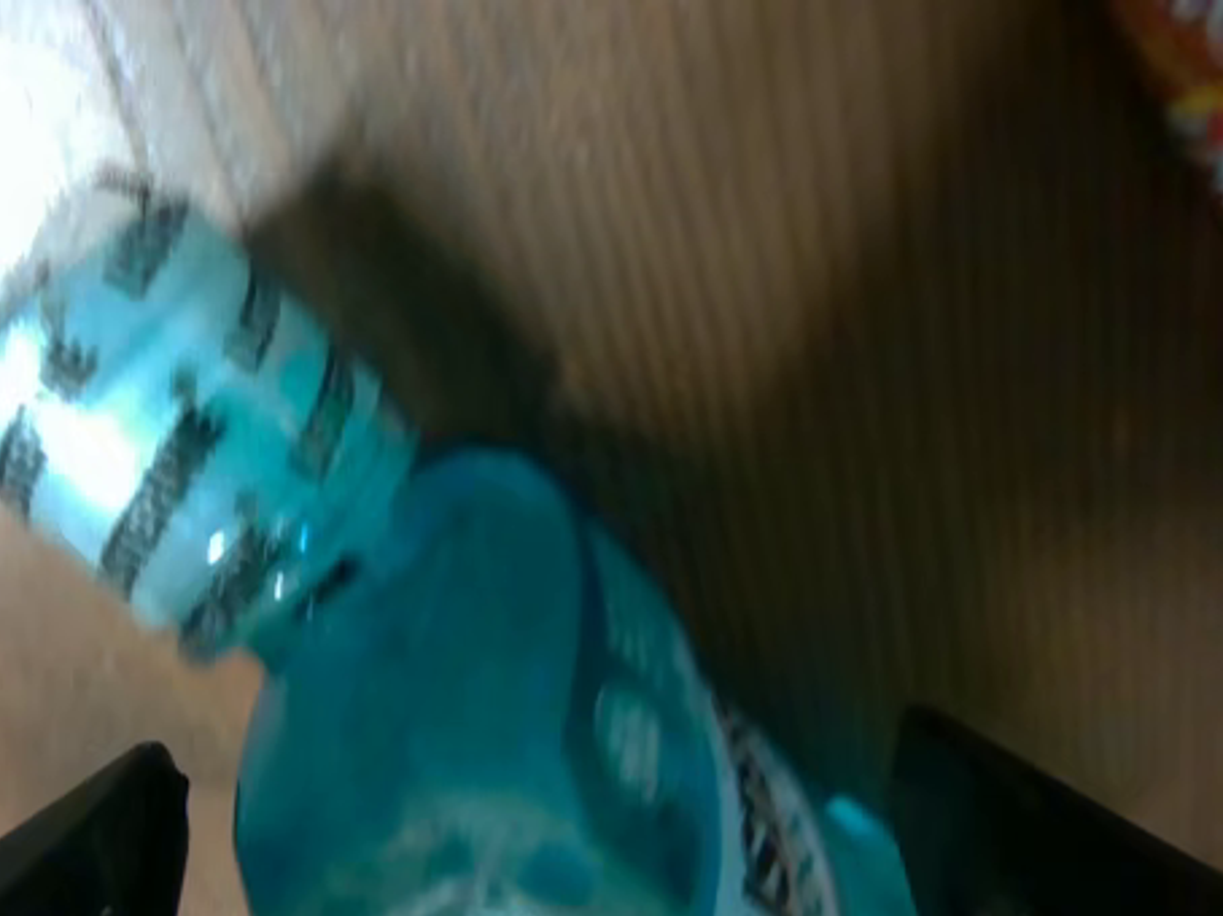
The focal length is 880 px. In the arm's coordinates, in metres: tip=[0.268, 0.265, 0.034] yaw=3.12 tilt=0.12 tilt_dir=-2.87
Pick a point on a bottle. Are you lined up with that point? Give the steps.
Bottle: pixel (521, 809)
Where the gripper would land: (507, 801)
Error right in the picture ~ 0.000 m
Error up in the picture ~ 0.013 m
Picture right, in the arm's axes = (cos(yaw), sin(yaw)) = (cos(3.12), sin(3.12)) = (-1.000, 0.022)
Picture up, in the arm's axes = (-sin(yaw), cos(yaw)) = (-0.022, -1.000)
Move = error right * picture right + error up * picture up = 0.000 * (-1.000, 0.022) + 0.013 * (-0.022, -1.000) = (0.000, -0.013) m
Goal = tip + move = (0.268, 0.265) + (0.000, -0.013) = (0.268, 0.252) m
Distance to move = sqrt(0.000**2 + (-0.013)**2) = 0.013 m
Lined up (within 0.02 m)? 0.013 < 0.02, so yes
